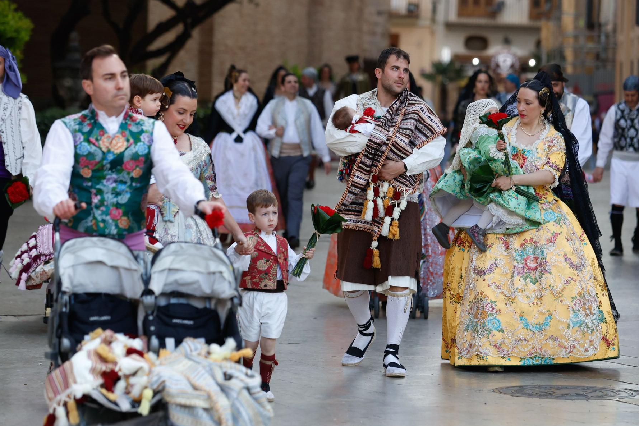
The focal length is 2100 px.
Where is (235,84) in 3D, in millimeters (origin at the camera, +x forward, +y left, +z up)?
(24773, 988, 1515)

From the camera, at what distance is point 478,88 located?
22596 millimetres

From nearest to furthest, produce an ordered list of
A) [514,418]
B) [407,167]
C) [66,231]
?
[66,231], [514,418], [407,167]

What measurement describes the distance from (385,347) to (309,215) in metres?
18.7

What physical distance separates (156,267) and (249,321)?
9.97 feet

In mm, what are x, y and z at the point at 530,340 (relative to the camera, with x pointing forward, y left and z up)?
(13657, -1368, -828)

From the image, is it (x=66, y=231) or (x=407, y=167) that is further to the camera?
(x=407, y=167)

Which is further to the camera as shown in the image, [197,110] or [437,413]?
[197,110]

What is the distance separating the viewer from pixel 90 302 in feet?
29.2

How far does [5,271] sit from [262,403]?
1404cm

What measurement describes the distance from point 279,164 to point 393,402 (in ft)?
47.1

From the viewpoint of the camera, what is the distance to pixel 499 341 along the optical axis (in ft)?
44.7

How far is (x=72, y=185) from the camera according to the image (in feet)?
30.7

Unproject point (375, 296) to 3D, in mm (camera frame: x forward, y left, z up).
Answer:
(17461, -464, -692)

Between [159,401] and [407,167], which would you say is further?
[407,167]

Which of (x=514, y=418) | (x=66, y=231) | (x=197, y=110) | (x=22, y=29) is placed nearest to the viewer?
(x=66, y=231)

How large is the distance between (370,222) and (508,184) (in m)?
0.94

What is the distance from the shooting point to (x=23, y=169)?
1600cm

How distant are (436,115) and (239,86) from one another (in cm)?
1097

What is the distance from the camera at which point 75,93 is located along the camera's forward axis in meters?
39.9

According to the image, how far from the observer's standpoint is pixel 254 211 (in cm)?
1225

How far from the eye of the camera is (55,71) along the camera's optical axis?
1547 inches

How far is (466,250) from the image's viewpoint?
46.8ft
